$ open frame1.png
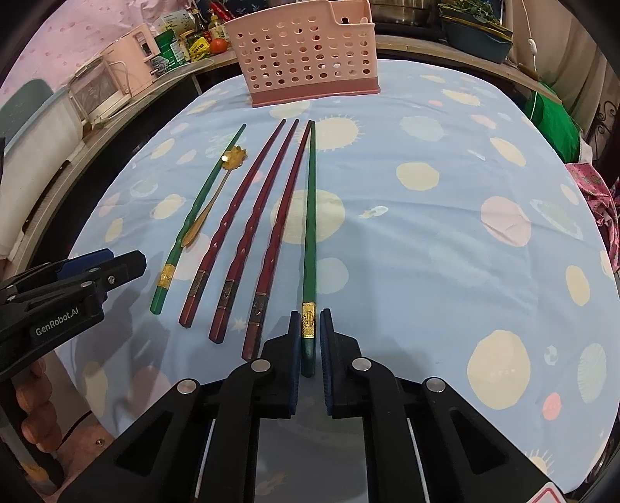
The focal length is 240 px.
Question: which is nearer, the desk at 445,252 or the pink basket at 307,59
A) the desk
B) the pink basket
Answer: A) the desk

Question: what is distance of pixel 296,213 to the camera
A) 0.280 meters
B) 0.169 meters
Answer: B) 0.169 meters

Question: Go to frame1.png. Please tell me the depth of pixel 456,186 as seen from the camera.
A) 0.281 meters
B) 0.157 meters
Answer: B) 0.157 meters

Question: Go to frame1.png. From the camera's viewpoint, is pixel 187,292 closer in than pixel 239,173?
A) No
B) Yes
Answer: B) Yes

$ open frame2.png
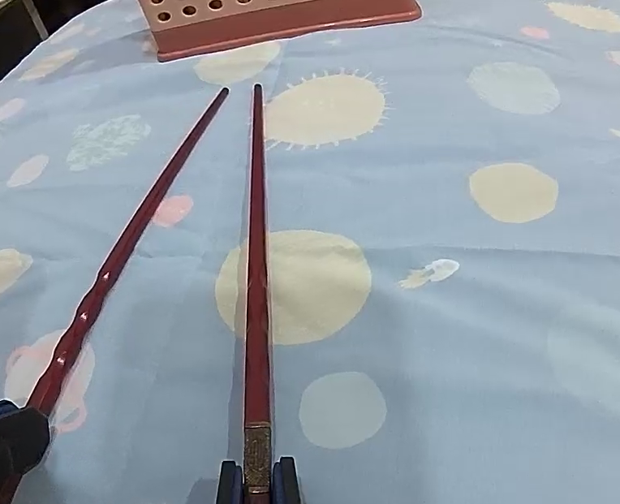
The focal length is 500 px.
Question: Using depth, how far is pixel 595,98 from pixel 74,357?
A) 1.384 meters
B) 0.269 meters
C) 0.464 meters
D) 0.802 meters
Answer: B) 0.269 meters

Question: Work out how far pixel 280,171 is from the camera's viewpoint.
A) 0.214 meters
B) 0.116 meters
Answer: A) 0.214 meters

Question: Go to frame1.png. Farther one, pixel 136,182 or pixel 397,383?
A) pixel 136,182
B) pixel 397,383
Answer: A) pixel 136,182

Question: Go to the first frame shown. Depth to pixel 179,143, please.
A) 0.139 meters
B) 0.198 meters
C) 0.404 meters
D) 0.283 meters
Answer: D) 0.283 meters

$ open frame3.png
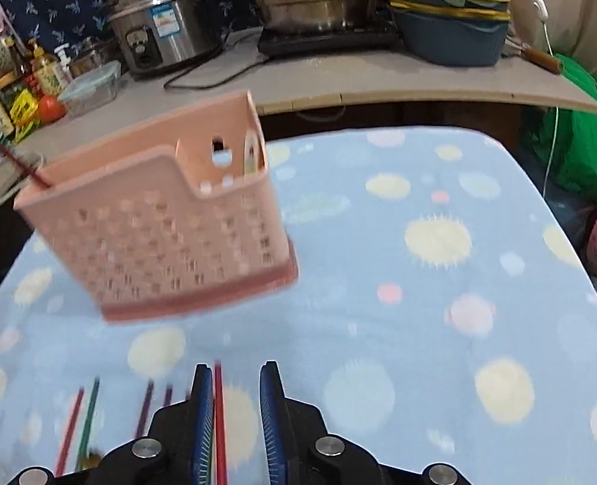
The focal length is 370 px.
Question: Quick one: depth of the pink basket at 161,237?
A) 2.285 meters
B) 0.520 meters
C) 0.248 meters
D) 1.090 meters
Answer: C) 0.248 meters

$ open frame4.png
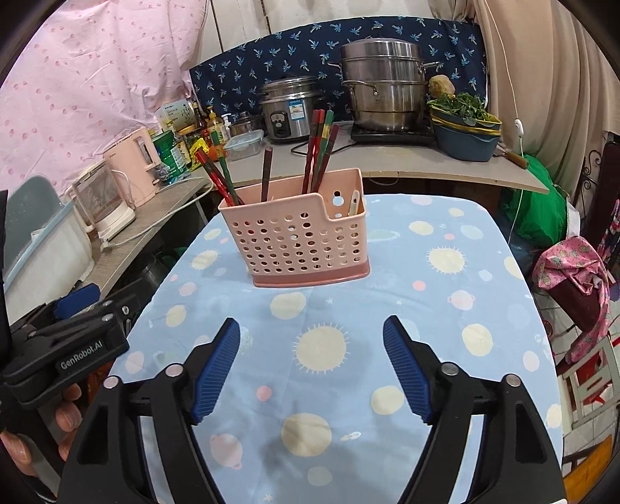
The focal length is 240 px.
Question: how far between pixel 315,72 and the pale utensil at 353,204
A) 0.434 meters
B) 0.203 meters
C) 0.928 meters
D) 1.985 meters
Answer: C) 0.928 meters

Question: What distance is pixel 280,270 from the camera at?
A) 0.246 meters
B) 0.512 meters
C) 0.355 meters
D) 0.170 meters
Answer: C) 0.355 meters

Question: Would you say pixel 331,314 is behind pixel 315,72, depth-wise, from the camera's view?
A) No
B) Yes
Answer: A) No

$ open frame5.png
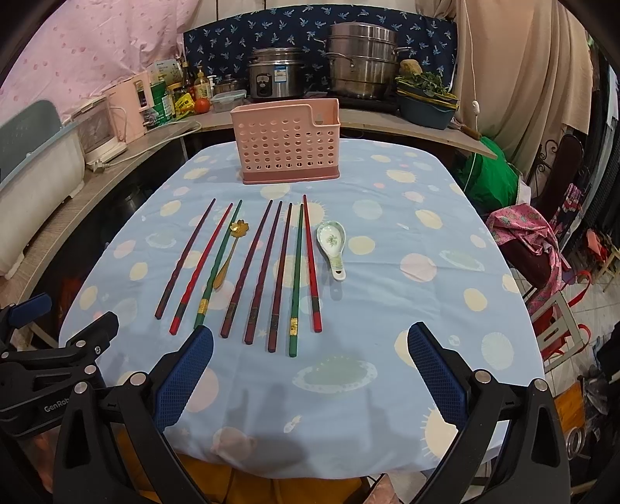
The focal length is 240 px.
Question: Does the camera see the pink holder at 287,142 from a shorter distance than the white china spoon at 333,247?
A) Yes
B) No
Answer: B) No

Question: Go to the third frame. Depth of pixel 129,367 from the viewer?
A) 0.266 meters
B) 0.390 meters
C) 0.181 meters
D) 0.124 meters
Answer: A) 0.266 meters

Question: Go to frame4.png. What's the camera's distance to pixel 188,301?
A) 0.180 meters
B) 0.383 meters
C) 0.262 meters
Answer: B) 0.383 meters

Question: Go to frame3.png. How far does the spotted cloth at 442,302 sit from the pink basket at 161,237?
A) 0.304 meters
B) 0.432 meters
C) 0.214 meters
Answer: C) 0.214 meters

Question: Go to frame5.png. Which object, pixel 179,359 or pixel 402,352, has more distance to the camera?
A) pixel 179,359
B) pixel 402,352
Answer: B) pixel 402,352

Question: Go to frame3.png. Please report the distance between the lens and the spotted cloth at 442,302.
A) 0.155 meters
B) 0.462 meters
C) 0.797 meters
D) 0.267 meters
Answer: D) 0.267 meters

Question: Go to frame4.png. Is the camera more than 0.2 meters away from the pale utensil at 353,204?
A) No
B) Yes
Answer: B) Yes

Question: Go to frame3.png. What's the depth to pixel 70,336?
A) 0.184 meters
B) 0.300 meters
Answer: B) 0.300 meters

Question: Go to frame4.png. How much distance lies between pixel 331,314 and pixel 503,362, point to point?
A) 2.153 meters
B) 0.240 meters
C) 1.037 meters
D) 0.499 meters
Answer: B) 0.240 meters

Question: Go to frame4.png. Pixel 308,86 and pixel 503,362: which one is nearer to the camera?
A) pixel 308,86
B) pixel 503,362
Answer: B) pixel 503,362

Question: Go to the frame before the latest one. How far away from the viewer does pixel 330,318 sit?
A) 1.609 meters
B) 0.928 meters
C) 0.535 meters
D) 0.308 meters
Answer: D) 0.308 meters

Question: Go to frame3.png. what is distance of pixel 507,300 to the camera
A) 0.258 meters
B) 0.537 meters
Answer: A) 0.258 meters

